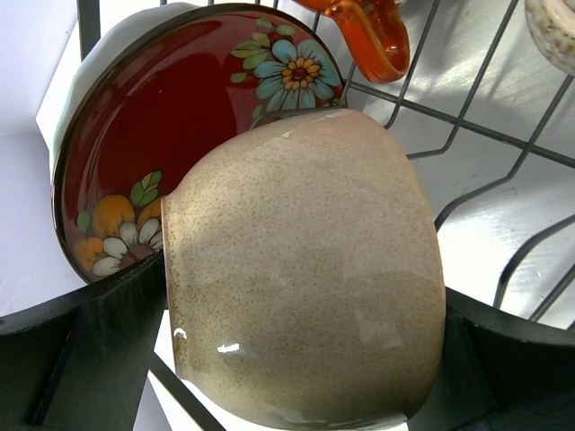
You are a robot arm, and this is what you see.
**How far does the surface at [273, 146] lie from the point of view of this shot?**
Roughly 9.2 centimeters from the viewpoint.

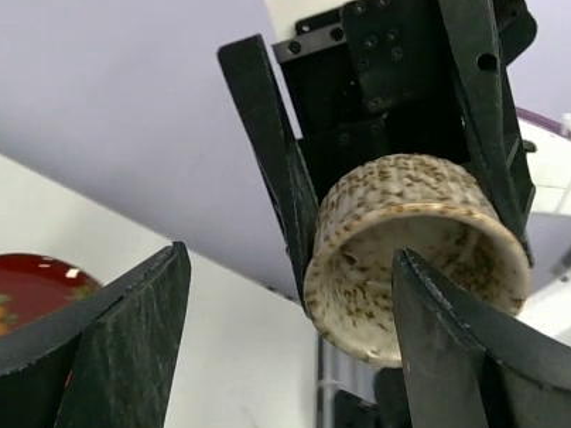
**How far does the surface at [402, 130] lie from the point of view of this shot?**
Roughly 25.1 centimeters from the viewpoint.

